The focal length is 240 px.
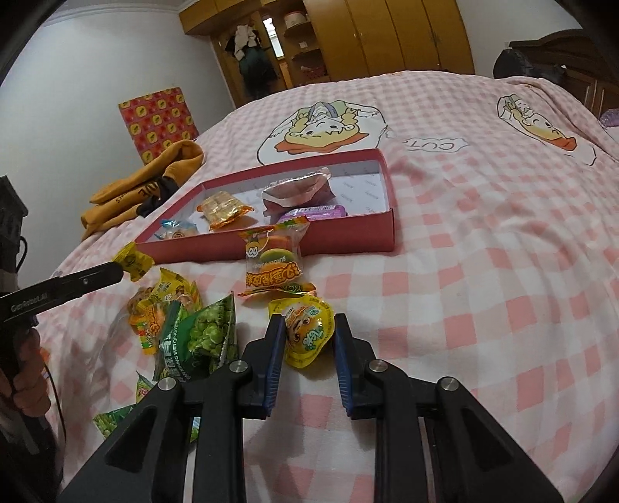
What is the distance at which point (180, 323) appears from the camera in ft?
0.39

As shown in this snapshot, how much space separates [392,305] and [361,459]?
0.08m

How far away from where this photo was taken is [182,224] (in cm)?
23.2

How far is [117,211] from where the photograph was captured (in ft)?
1.54

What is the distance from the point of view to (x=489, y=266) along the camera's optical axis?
10.5cm

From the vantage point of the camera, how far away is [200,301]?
0.499ft

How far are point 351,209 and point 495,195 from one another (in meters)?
0.14

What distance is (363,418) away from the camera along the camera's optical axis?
0.209 ft

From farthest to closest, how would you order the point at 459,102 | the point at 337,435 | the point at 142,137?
the point at 142,137 > the point at 459,102 > the point at 337,435

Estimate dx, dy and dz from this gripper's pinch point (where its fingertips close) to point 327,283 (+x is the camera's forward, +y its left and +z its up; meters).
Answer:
(0.016, -0.010, 0.022)

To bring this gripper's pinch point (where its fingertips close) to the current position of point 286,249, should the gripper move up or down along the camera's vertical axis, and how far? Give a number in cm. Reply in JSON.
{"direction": "up", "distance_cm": 4.3}

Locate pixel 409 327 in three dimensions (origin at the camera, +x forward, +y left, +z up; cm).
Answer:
(10.7, -4.9, -3.3)

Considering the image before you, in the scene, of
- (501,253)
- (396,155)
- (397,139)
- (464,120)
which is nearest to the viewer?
(501,253)

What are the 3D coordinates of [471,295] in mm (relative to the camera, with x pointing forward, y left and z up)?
(102, -83, -18)

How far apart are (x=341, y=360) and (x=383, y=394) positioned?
25mm

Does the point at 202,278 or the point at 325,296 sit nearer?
the point at 325,296

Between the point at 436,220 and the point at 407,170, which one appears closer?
the point at 436,220

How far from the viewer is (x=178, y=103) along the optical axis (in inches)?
71.88

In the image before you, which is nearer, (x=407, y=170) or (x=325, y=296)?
(x=325, y=296)

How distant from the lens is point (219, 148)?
0.54m

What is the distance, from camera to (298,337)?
11.4 centimetres

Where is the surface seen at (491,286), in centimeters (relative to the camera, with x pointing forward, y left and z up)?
(9.8, -9.5, -1.4)

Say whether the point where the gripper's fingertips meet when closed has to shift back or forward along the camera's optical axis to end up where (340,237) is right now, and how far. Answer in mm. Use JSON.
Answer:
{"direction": "forward", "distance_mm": 31}

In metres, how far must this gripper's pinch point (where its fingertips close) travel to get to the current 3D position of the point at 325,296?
0.02

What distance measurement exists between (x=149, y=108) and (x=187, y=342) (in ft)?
8.04

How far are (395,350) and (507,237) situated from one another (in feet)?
0.38

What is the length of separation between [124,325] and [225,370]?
0.17 m
